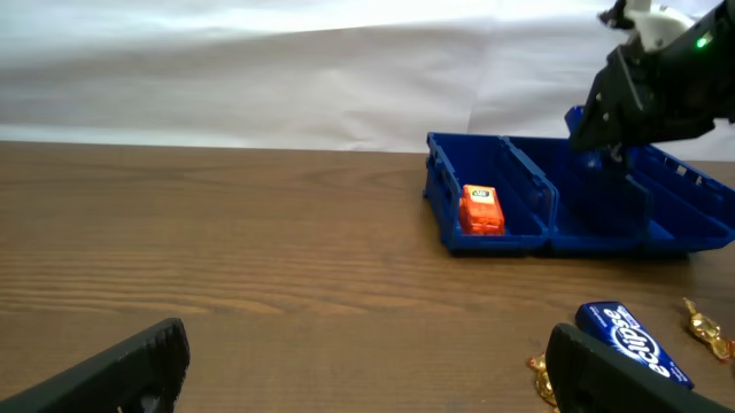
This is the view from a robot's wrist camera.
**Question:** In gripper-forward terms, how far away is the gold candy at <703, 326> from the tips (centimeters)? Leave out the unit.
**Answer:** 18.5

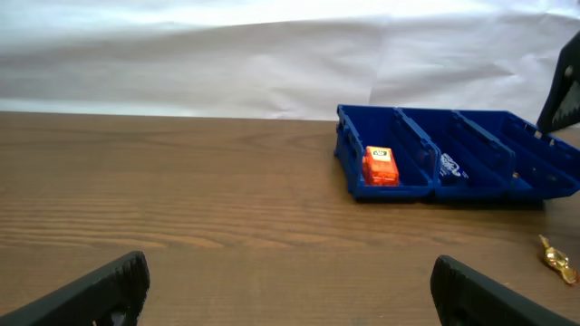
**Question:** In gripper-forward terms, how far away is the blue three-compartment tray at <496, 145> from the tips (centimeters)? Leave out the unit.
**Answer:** 30.5

